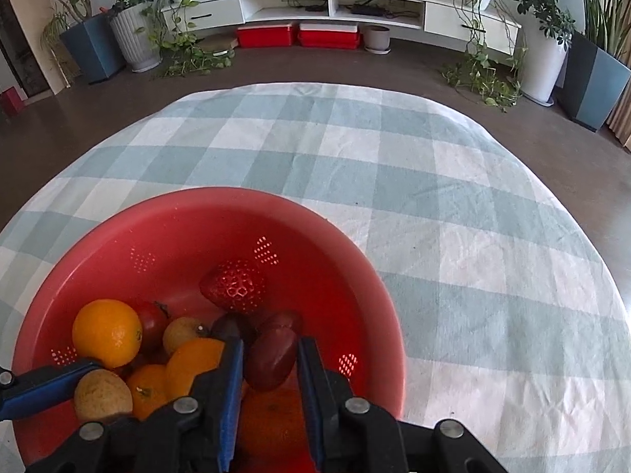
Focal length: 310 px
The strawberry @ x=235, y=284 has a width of 0.033 metres.
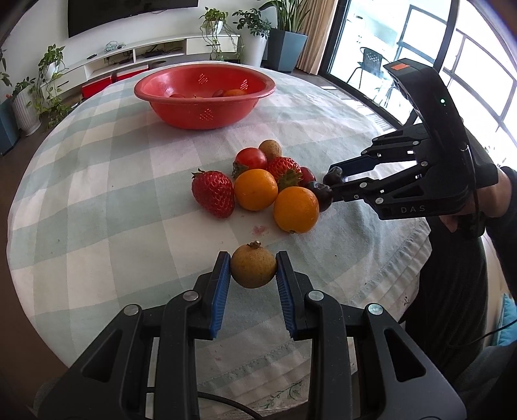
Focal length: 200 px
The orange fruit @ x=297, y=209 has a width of 0.036 metres.
